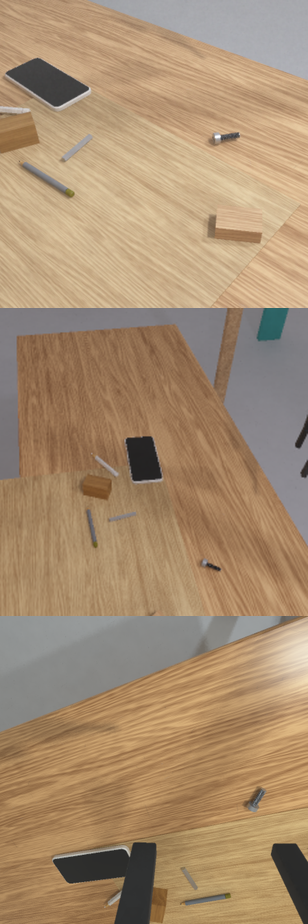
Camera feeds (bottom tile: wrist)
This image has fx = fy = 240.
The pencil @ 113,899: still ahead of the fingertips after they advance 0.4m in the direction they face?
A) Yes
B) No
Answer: B)
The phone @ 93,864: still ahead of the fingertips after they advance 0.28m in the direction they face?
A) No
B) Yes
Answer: A)
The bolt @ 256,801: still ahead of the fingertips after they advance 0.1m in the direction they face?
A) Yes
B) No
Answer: A)
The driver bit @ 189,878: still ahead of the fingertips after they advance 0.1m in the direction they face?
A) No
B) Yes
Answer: B)
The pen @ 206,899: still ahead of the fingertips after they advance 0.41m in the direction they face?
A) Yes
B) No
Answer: B)
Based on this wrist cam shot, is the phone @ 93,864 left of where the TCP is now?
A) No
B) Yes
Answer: B)
